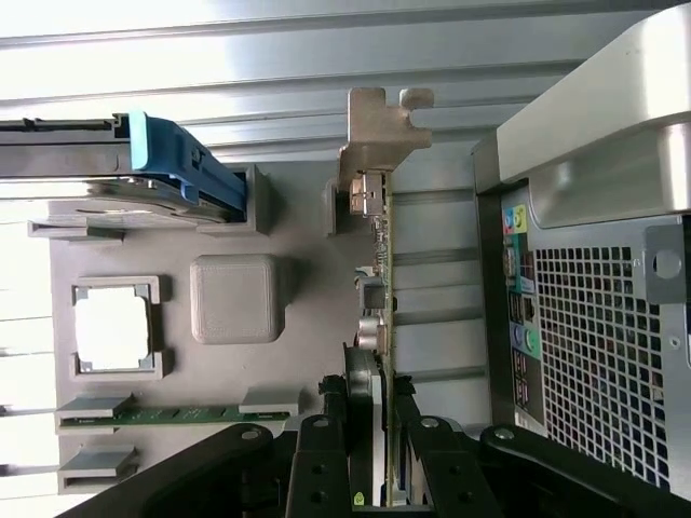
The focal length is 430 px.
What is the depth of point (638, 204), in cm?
14.4
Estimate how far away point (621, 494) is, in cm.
7.8
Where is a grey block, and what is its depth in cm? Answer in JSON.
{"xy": [239, 308], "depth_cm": 13.6}
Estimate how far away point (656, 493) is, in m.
0.08
